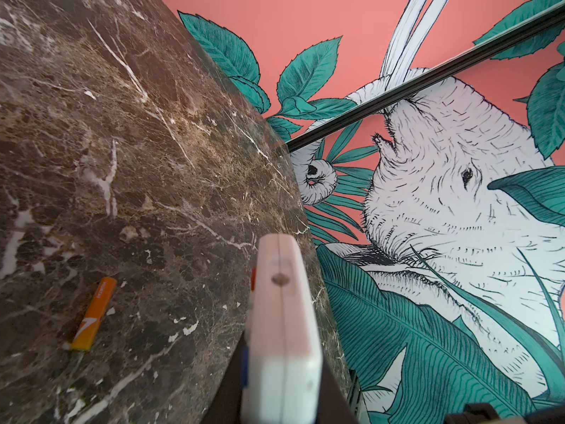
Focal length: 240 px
### What is the distance between the camera and point (430, 20)?
605 mm

### Give me the depth of point (541, 399).
575 mm

### Find which of point (34, 30) and point (236, 148) lies farther from the camera.
point (236, 148)

### If I'm looking through this camera, how far away is point (380, 351)?
713 mm

### From this vantage point, how far off is point (506, 390)?
599 mm

### From where this photo was taken, how far away is point (152, 124)?
267 mm

